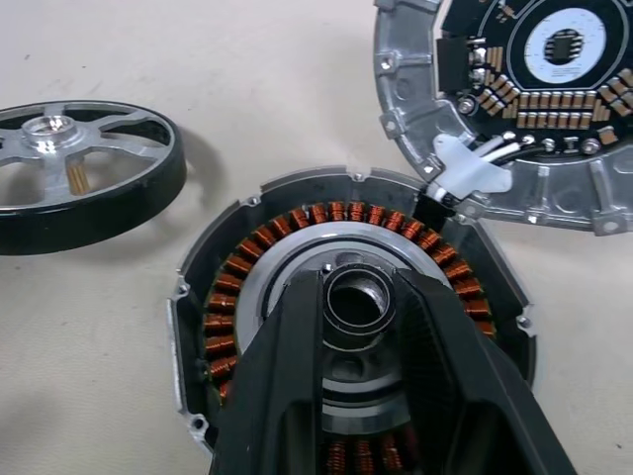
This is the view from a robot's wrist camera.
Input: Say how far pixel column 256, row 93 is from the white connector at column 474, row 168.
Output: Around 0.118 m, point to point.
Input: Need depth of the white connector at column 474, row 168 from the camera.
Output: Approximately 0.112 m.
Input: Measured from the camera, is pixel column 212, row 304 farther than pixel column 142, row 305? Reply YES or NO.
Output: NO
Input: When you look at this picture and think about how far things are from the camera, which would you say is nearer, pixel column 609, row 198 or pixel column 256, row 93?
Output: Pixel column 609, row 198 is closest.
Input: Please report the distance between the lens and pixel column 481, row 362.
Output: Looks like 0.063 m.
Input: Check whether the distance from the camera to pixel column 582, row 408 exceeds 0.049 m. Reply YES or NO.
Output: YES
